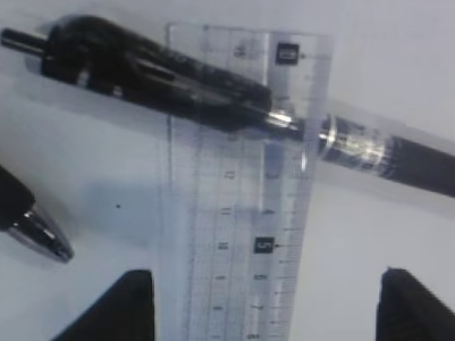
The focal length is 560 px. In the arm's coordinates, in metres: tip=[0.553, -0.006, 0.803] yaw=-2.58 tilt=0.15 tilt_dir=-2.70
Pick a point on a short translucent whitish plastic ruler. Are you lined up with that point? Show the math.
Short translucent whitish plastic ruler: at (242, 184)
Going straight down, the gripper lands at: (249, 242)
Offset right in the picture: about -0.002 m
Offset up in the picture: about 0.017 m
Picture right, in the arm's axes = (cos(yaw), sin(yaw)) = (cos(-2.58), sin(-2.58)) = (-0.846, -0.533)
Picture up, in the arm's axes = (-sin(yaw), cos(yaw)) = (0.533, -0.846)
Move = offset right * picture right + offset up * picture up = -0.002 * (-0.846, -0.533) + 0.017 * (0.533, -0.846) = (0.011, -0.013) m
New position = tip + move = (0.553, -0.006) + (0.011, -0.013) = (0.564, -0.019) m
Length of the move = sqrt(0.011^2 + (-0.013)^2) = 0.017 m
Lined up (within 0.02 m)? 0.017 < 0.02, so yes
